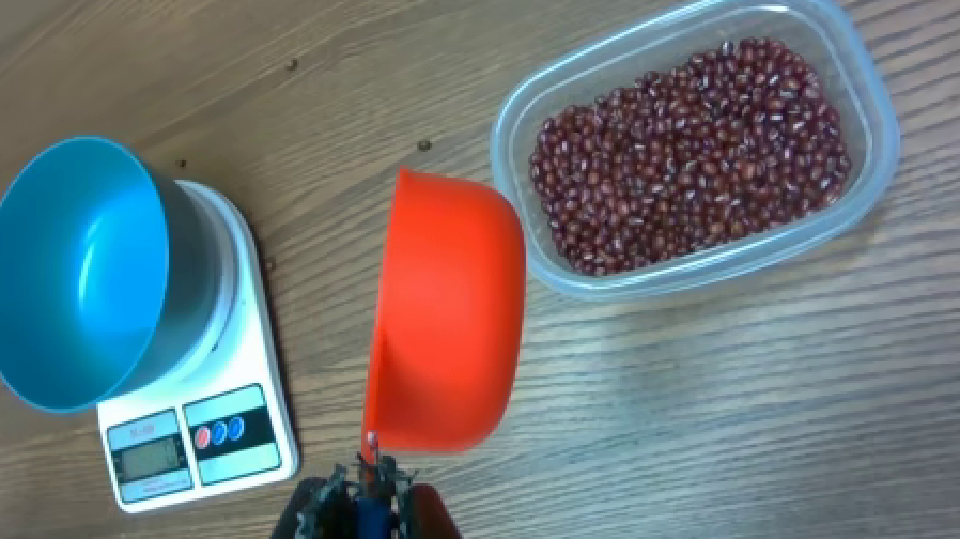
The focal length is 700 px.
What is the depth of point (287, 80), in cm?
49.1
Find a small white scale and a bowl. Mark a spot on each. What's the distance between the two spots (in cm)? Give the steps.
Small white scale: at (197, 441), depth: about 45.9 cm
Bowl: at (768, 9), depth: about 29.8 cm
Difference in the image plane: about 37.0 cm
Depth difference = 45.9 - 29.8 = 16.1 cm
Straight-line distance = sqrt(difference in the image plane^2 + depth difference^2) = sqrt(37.0^2 + 16.1^2) = 40.4 cm
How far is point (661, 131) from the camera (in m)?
0.330
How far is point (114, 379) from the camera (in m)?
0.456
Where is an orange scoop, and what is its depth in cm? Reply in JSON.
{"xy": [435, 351], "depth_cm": 10.9}
